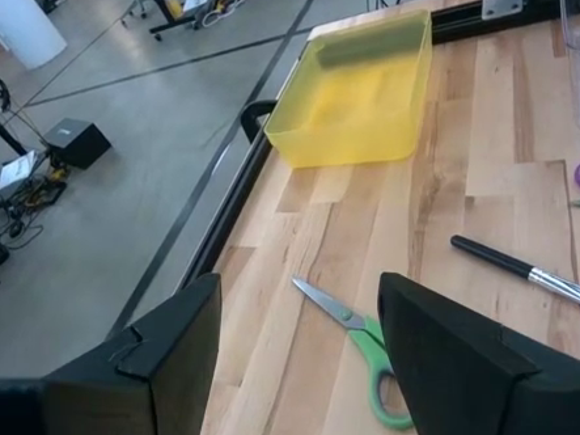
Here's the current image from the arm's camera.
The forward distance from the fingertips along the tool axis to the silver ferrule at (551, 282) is 19.5 cm.
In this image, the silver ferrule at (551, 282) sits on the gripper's right.
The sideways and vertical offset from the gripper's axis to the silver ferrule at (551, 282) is 21.5 cm right and 10.6 cm down.
